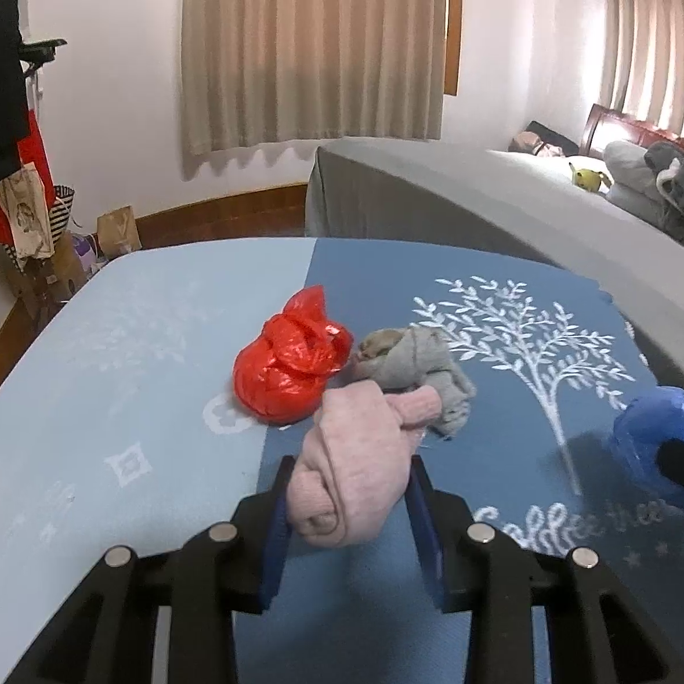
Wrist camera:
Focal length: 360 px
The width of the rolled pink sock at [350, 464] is 3.3 centimetres.
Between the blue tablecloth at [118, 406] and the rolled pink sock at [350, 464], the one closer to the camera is the rolled pink sock.
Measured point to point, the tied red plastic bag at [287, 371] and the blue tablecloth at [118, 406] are 12.5 centimetres apart.
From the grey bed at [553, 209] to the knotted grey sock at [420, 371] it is 85.4 centimetres.
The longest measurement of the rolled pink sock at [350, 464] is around 5.0 centimetres.
